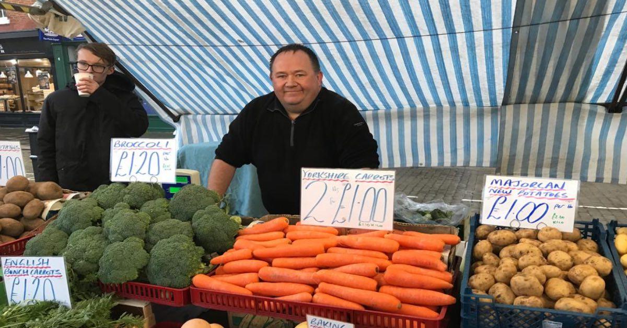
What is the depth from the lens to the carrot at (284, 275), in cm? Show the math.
Opposite edges: (258, 274), (317, 279)
Actual size across the view ~ 22.7 cm
Size in pixels = sqrt((317 - 258)**2 + (279 - 274)**2) = 59 px
Focal length ~ 420 px
Depth = focal length * actual size / size in pixels = 420 * 22.7 / 59 = 161.6 cm
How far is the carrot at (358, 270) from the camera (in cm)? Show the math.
Opposite edges: (334, 268), (376, 275)
Actual size across the view ~ 15.6 cm
Size in pixels = sqrt((376 - 334)**2 + (275 - 268)**2) = 43 px
Depth = focal length * actual size / size in pixels = 420 * 15.6 / 43 = 152.4 cm
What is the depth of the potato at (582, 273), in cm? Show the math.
Opposite edges: (568, 279), (594, 268)
Actual size across the view ~ 9.4 cm
Size in pixels = sqrt((594 - 568)**2 + (279 - 268)**2) = 28 px
Depth = focal length * actual size / size in pixels = 420 * 9.4 / 28 = 141.0 cm
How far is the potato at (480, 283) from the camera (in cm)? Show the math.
Opposite edges: (468, 282), (495, 282)
Actual size across the view ~ 9.0 cm
Size in pixels = 495 - 468 = 27 px
Depth = focal length * actual size / size in pixels = 420 * 9.0 / 27 = 140.0 cm
